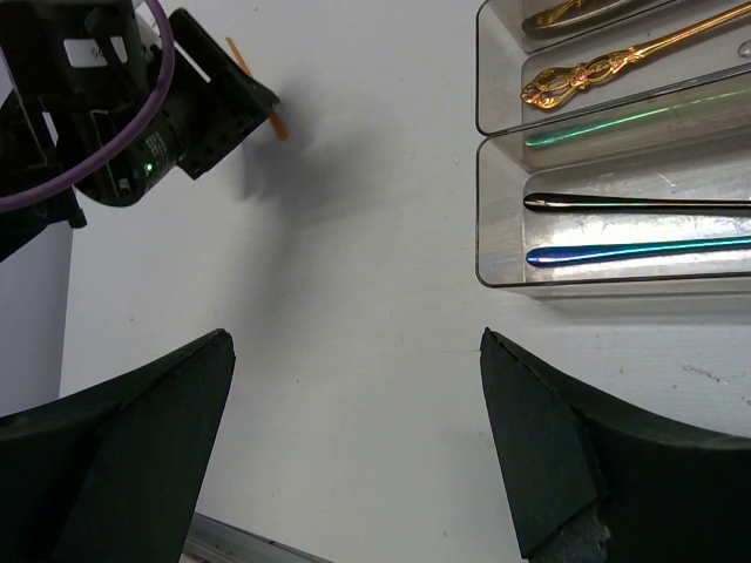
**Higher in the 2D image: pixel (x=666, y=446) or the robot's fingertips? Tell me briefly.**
In the 2D image, the robot's fingertips appear higher than pixel (x=666, y=446).

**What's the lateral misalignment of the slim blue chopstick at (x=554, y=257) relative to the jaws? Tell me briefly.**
Maybe 10.9 cm right.

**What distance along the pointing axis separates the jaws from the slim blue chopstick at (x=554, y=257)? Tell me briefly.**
Still 10.0 cm.

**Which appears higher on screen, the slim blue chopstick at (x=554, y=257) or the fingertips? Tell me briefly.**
The slim blue chopstick at (x=554, y=257) is higher in the 2D image.

